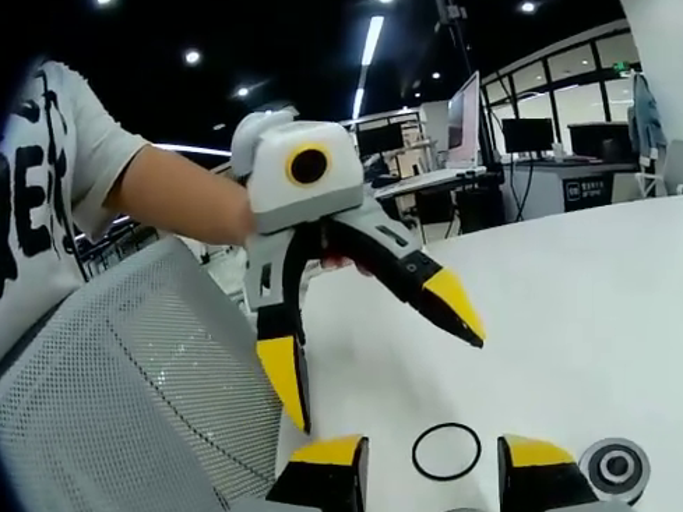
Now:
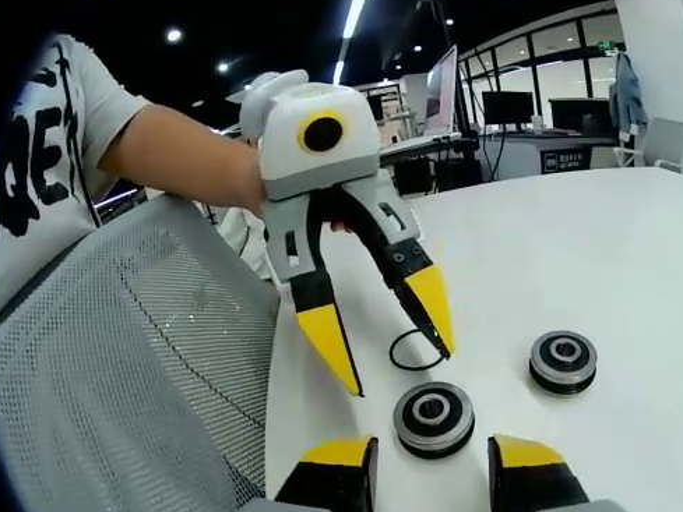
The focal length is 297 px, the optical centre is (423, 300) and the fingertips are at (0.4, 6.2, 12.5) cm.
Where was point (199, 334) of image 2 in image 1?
[200, 390]
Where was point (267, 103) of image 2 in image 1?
[255, 140]
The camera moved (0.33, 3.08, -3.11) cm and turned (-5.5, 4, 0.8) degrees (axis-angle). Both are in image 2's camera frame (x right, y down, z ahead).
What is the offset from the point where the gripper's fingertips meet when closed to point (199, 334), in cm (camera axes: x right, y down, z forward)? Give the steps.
Match in image 1: (200, 390)
Lens distortion: too large to triangulate
Depth ≈ 19.5 cm
Right of the camera ≈ -18.8 cm
Down from the camera ≈ 2.8 cm
From the fingertips = (right, down, depth) - fingertips = (-18.8, 2.8, 19.5) - (0.4, 6.2, 12.5) = (-19.2, -3.4, 7.0) cm
Between the fingers? no
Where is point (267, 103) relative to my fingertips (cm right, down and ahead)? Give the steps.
Match in image 1: (255, 140)
Lens distortion: too large to triangulate
Depth ≈ 13.2 cm
Right of the camera ≈ -9.5 cm
Down from the camera ≈ -12.0 cm
From the fingertips = (right, down, depth) - fingertips = (-9.5, -12.0, 13.2) - (0.4, 6.2, 12.5) = (-9.9, -18.2, 0.7) cm
Between the fingers? no
